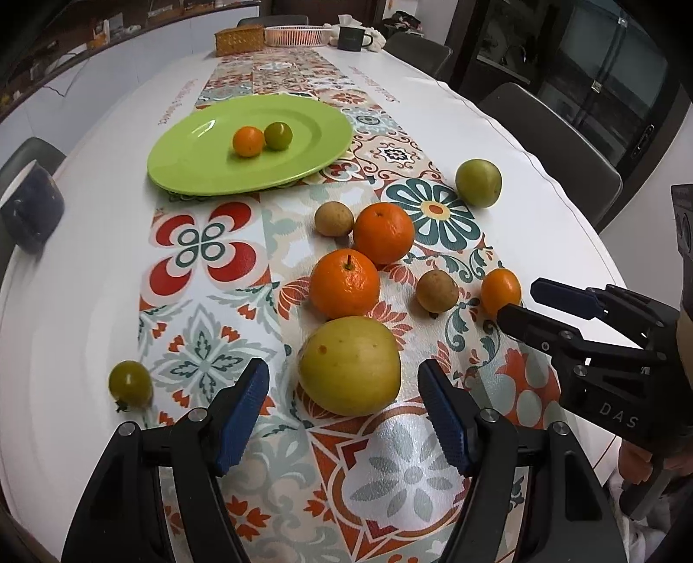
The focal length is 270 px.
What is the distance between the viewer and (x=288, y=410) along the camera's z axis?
132 millimetres

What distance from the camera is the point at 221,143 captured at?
0.761 ft

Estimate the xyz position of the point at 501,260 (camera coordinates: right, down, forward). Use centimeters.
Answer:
(14.1, -3.0, 20.7)

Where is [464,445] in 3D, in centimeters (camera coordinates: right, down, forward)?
(3.6, 4.5, 6.5)

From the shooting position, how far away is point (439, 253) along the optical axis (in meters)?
0.199

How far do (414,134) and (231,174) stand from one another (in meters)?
0.239

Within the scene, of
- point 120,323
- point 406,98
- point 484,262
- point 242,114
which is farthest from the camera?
point 406,98

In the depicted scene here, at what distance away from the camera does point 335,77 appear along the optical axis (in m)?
0.402

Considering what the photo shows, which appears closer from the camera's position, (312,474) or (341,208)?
(312,474)

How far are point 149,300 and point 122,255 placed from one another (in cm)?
6.0

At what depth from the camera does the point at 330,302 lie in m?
0.139

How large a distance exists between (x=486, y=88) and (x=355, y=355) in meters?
2.460

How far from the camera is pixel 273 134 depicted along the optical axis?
0.212 metres

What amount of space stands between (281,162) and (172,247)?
0.405 ft

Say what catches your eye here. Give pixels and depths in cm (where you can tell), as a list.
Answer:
- big yellow-green apple [350, 365]: 10.3 cm
- round lime-green plate [195, 160]: 21.3 cm
- small orange fruit [248, 141]: 20.2 cm
- patterned tile-print runner [208, 303]: 15.4 cm
- white tabletop [78, 303]
- tiny green tomato [130, 384]: 10.3 cm

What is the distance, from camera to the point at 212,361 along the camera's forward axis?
0.453ft

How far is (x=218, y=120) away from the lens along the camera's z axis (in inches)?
9.90

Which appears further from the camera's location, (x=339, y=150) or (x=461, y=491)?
(x=339, y=150)
